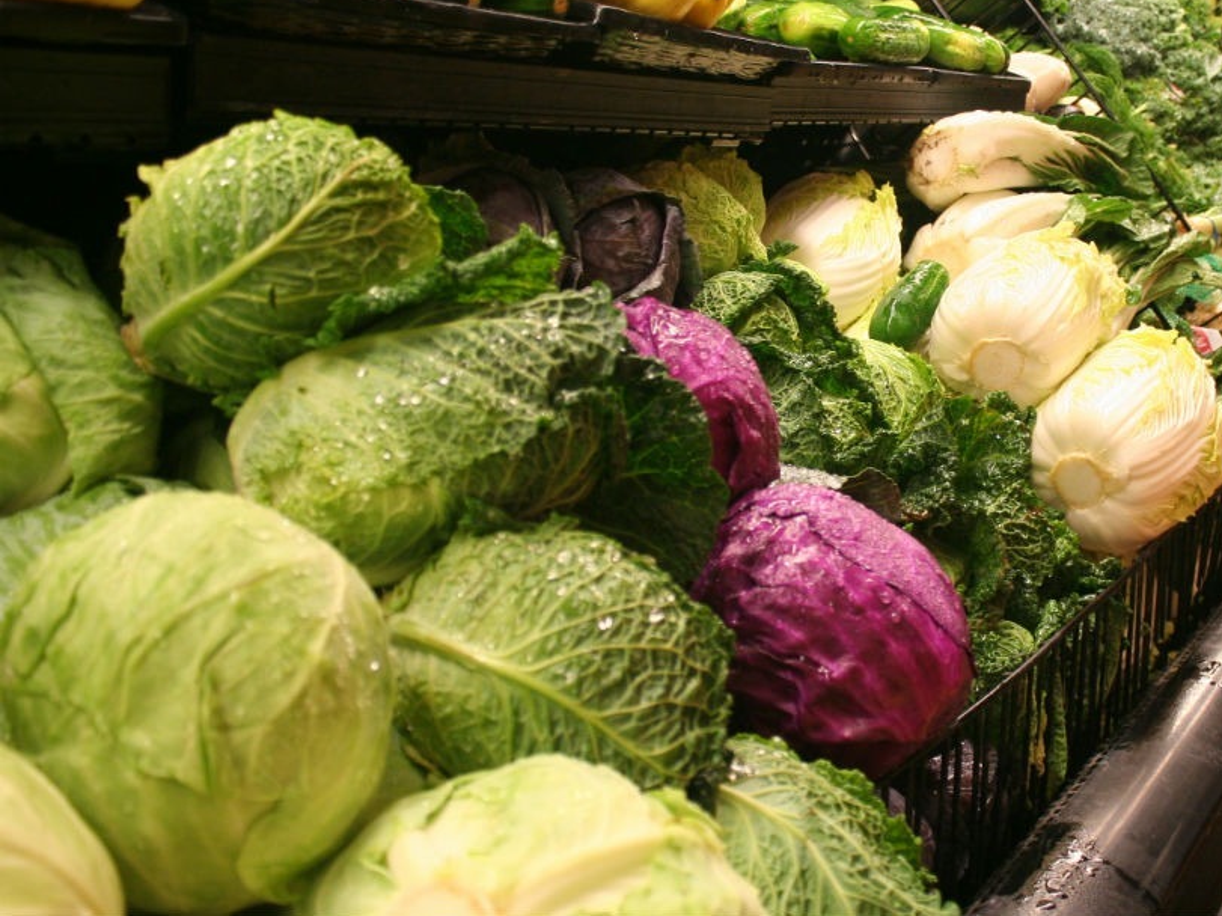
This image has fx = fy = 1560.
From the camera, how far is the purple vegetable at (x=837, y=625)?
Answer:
81.4 cm
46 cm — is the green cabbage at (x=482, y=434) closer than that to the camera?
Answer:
no
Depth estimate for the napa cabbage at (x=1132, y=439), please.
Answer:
119.9 cm
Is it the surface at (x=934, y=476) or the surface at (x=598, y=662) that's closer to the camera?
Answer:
the surface at (x=598, y=662)
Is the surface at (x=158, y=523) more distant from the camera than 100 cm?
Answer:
no
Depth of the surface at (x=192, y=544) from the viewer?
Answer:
57.2 cm
